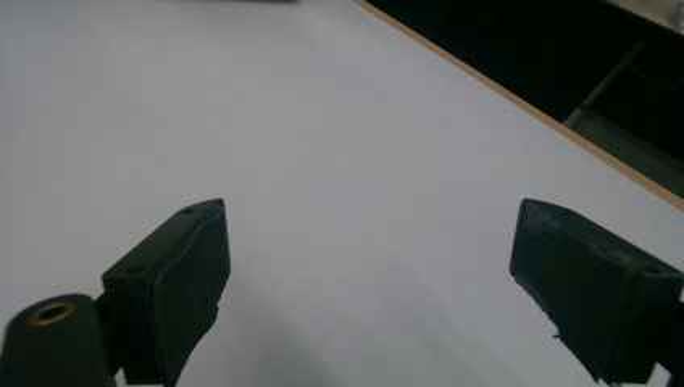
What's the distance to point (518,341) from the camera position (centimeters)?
16.5cm

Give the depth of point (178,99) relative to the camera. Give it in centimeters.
21.7cm

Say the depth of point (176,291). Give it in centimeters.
6.8cm

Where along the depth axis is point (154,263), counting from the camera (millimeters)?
64mm

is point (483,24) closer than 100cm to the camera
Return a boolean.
false

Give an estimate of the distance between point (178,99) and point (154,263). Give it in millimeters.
182mm

